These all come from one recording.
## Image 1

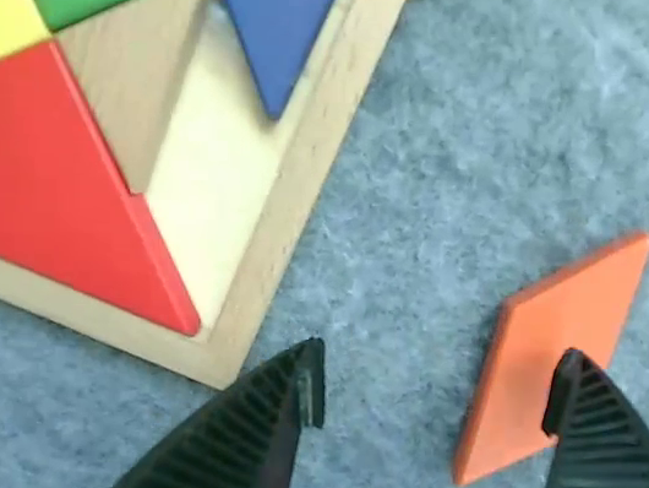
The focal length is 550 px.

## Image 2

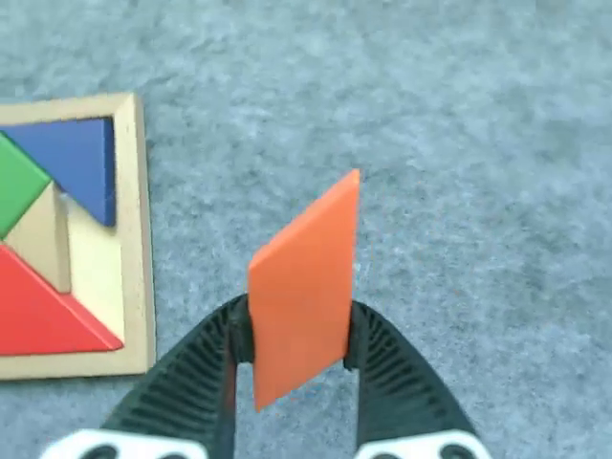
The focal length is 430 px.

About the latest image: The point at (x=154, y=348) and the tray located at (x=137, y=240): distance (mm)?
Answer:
Approximately 45 millimetres.
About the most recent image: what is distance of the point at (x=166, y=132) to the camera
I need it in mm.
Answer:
Close to 190 millimetres.
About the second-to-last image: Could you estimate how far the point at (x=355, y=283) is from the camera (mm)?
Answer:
That's 131 millimetres.
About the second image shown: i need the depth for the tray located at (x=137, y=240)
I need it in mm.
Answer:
Close to 180 millimetres.
